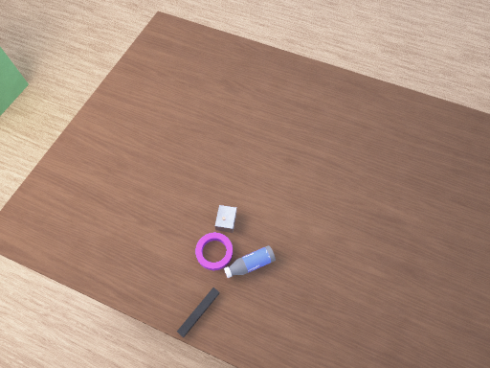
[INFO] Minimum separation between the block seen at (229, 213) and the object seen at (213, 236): 0.6 inches
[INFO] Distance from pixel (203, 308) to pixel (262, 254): 8.9 inches
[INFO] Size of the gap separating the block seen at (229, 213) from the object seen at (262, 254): 3.5 inches
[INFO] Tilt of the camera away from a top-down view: 27°
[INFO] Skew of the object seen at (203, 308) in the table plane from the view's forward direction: 38°
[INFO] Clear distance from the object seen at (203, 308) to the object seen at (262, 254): 1.8 inches
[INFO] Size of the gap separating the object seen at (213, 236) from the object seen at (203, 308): 2.1 inches
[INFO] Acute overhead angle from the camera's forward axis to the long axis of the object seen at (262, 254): 65°
